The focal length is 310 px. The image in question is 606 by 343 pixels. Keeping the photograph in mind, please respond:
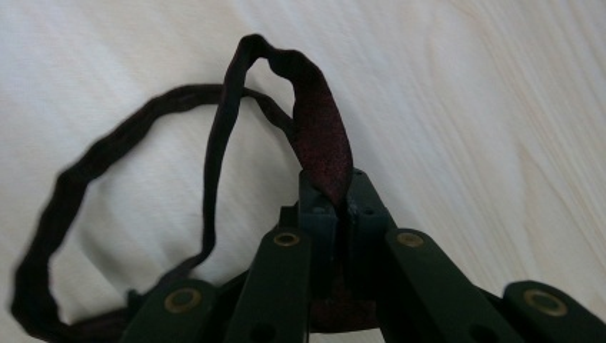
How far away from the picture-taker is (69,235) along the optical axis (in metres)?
0.11

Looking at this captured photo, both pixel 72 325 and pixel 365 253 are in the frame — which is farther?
pixel 72 325

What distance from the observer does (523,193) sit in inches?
5.51

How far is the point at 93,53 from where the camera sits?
10.9 centimetres

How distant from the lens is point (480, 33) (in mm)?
129

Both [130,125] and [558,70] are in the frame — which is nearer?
[130,125]

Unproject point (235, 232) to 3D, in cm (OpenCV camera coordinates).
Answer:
(-2.7, 2.4, 12.3)

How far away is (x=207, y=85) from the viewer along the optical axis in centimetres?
11.5

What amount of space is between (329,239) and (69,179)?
0.320 ft

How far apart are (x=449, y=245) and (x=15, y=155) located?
0.17m

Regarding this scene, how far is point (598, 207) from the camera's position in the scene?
14.6cm

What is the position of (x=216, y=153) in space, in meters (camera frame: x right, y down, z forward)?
(-0.033, -0.007, 0.118)

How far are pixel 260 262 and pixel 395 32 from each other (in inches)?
4.17

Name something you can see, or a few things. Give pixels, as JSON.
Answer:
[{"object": "tie", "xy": [322, 135]}]

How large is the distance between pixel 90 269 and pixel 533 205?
0.620ft

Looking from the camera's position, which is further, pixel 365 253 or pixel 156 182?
pixel 156 182

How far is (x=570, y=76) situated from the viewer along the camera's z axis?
13.6cm

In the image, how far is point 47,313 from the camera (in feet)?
0.30
